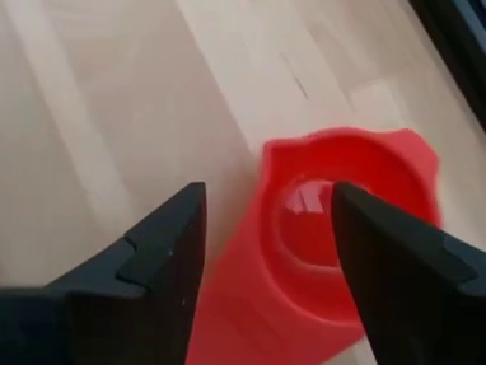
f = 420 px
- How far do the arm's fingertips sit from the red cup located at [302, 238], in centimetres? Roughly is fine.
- Around 4 centimetres to the red cup located at [302, 238].
